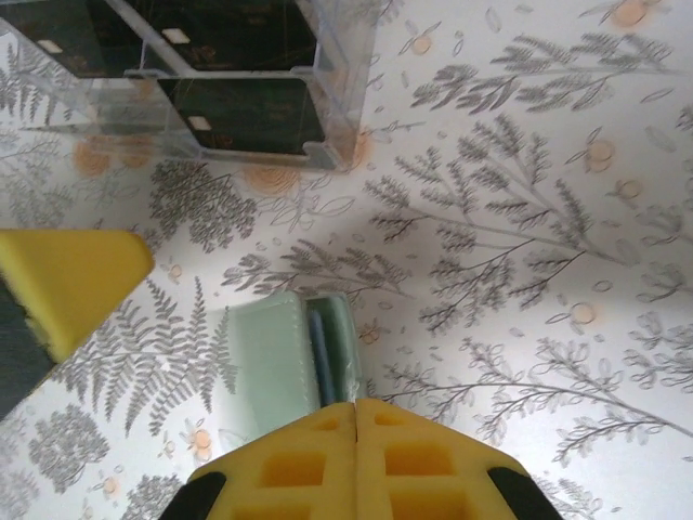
Please compute the straight-line distance between point 590,427 and point 595,367. In mm, please. Roughly is fine.
25 millimeters

How distant is point 157,59 from point 663,280? In mm, please. Roughly is fine.
254 millimeters

Depth-wise, which is further back, point 157,59 or point 595,367?
Point 157,59

I'm trying to figure out if point 42,131 or point 539,424 is closer to the camera. Which?
Point 539,424

what depth is point 590,427 at
In mm, please. Roughly is fine.
173 millimeters

So how far away from us is point 663,280 in this picture? In mm, please. Roughly is fine.
168 millimeters

